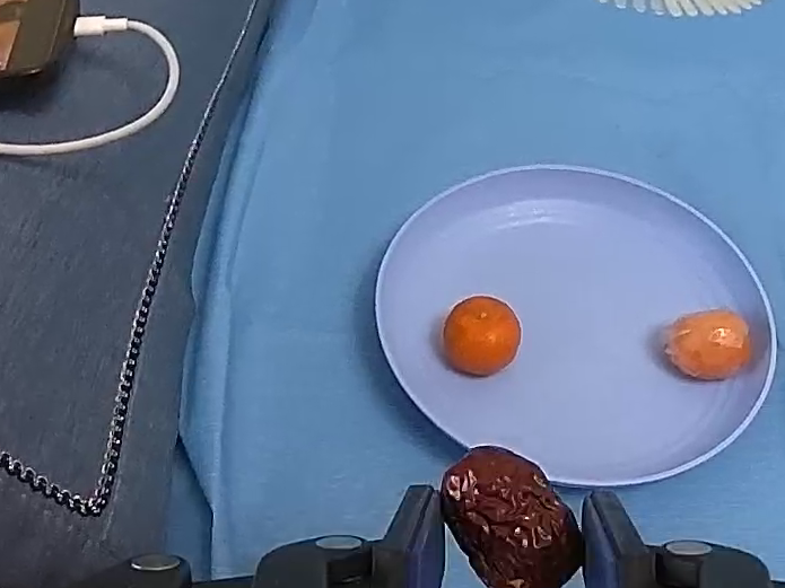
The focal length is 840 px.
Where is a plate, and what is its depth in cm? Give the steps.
Position in the image: (594, 261)
Endpoints: (386, 249), (764, 396)
Span in pixels = sqrt((764 - 386)^2 + (396 - 249)^2) = 406 px
True span: about 19.8 cm
Depth = focal length * true span / span in pixels = 840 * 19.8 / 406 = 41.0 cm
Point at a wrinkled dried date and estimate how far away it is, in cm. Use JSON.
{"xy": [513, 526], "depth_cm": 13.3}
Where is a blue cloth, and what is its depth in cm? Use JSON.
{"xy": [494, 62], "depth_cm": 56.6}
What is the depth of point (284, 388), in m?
0.375
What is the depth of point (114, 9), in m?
0.347
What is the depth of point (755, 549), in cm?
35.5
